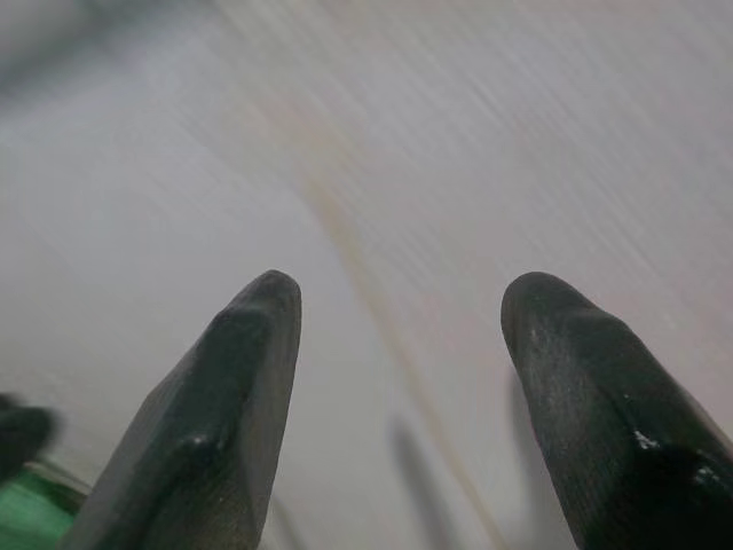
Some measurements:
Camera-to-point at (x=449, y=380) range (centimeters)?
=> 16.5 centimetres
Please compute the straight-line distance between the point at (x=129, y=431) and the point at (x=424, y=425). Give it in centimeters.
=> 14.1 centimetres
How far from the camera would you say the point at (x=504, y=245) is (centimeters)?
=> 12.8 centimetres
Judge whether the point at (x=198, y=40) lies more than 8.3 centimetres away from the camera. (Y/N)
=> Y
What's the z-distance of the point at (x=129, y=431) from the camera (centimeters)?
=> 6.3 centimetres
